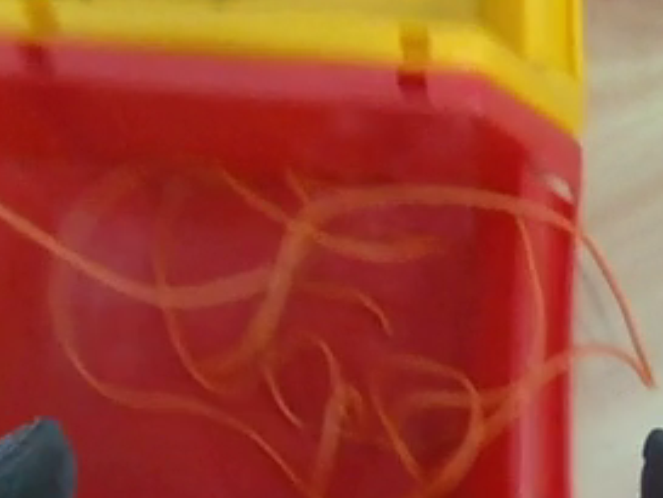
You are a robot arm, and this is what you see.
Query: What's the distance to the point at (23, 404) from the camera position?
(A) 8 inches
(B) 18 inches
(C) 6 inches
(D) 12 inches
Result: (D) 12 inches
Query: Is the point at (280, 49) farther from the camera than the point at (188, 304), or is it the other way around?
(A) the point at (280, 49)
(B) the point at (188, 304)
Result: (B) the point at (188, 304)
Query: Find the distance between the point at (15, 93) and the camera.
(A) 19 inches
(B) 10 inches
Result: (B) 10 inches
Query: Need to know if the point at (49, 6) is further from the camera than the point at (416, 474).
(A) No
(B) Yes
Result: (A) No
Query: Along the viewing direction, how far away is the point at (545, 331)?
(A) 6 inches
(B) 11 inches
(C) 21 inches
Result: (B) 11 inches
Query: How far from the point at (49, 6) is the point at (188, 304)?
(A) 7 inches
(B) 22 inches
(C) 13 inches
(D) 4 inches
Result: (D) 4 inches
